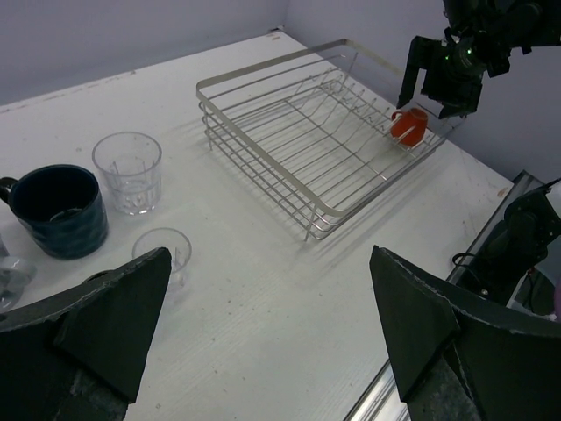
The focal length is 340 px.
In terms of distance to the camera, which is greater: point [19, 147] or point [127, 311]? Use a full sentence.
Measured from the camera, the farther of point [19, 147] and point [127, 311] is point [19, 147].

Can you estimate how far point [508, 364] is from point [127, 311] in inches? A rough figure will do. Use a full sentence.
The Euclidean distance from point [127, 311] to point [508, 364] measures 4 in.

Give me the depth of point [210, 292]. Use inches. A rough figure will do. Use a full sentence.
Point [210, 292] lies at roughly 17 in from the camera.

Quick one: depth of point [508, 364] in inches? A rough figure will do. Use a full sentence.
The distance between the lens and point [508, 364] is 3 in.

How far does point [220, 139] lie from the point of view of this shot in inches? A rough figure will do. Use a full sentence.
The camera sees point [220, 139] at a depth of 23 in.

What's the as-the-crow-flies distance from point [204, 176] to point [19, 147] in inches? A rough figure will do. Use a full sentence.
The direct distance between point [204, 176] and point [19, 147] works out to 11 in.

